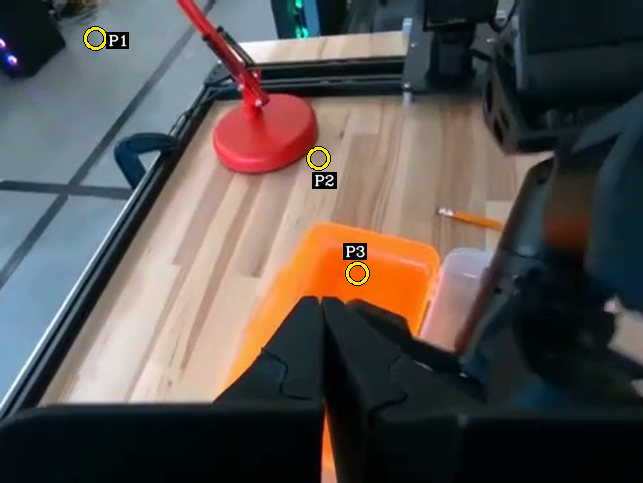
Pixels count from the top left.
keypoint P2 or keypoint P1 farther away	Keypoint P1.
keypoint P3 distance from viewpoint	445 millimeters.
